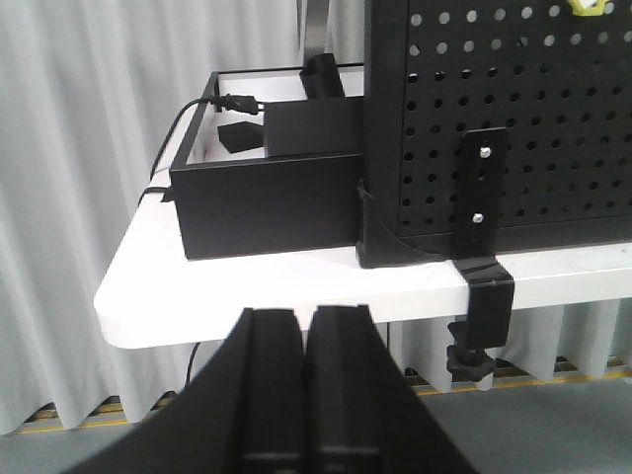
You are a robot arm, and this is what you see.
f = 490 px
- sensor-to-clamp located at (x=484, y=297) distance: 12.5 inches
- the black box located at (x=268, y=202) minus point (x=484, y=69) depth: 2.3 inches
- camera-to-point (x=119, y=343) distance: 12.4 inches
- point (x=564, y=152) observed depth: 12.4 inches
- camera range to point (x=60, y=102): 37.0 inches
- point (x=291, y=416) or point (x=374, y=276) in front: point (x=291, y=416)
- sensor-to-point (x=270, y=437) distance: 2.9 inches
